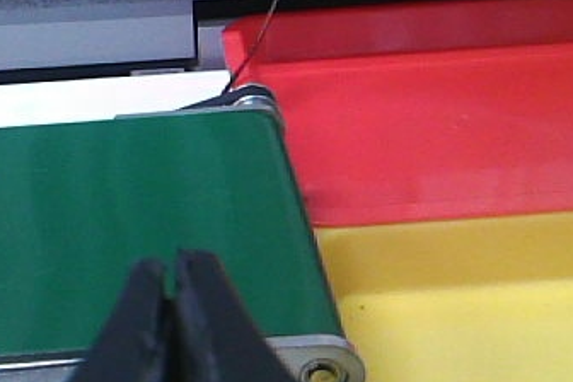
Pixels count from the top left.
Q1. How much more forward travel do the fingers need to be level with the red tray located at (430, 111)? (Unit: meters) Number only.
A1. 0.390

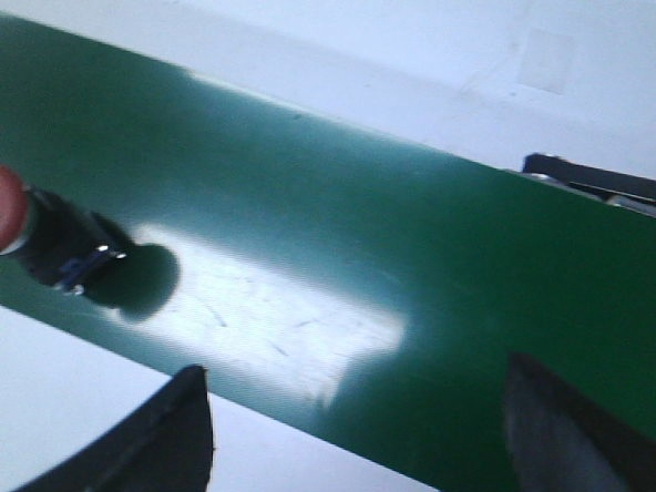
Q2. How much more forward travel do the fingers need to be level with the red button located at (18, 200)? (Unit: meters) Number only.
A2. 0.107

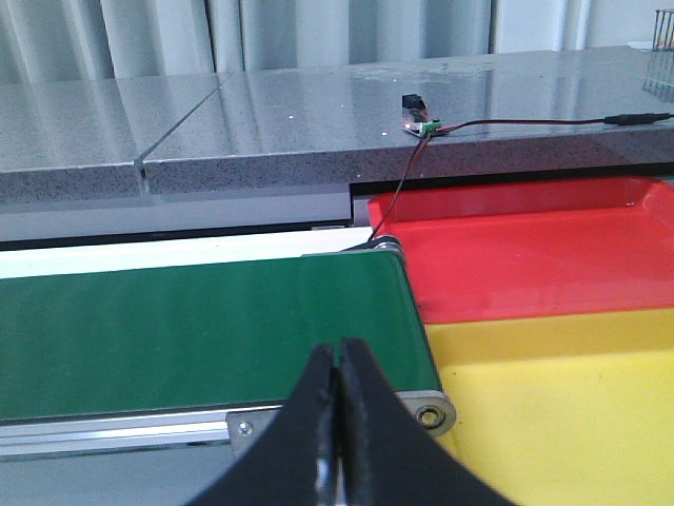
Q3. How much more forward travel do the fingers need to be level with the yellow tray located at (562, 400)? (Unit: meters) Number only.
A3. 0.187

